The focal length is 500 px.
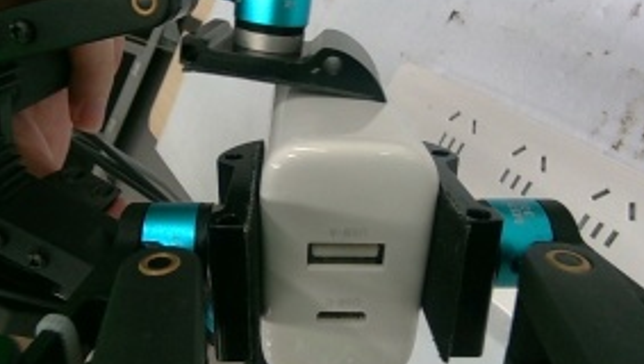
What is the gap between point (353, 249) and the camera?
8.9 cm

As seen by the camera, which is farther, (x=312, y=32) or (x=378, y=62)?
(x=312, y=32)

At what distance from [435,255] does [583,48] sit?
229 millimetres

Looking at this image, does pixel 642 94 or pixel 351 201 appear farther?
pixel 642 94

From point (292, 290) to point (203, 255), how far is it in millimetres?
18

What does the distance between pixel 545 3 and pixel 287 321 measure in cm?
26.5

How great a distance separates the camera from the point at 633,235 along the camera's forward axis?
0.22 m

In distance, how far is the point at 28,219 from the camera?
11.2cm

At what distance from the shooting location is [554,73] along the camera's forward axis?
27.7cm

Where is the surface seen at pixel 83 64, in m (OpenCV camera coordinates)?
(-0.074, -0.036, 0.146)

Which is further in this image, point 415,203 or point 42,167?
point 42,167

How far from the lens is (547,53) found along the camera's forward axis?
0.921ft

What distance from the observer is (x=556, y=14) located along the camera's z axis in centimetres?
28.0

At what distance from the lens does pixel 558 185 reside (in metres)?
0.24

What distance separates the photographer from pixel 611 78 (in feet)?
0.84

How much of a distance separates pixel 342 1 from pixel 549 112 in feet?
0.64

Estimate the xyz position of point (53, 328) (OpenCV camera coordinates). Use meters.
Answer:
(-0.036, 0.020, 0.064)

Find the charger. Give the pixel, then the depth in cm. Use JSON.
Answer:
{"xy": [344, 196], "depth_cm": 8.5}
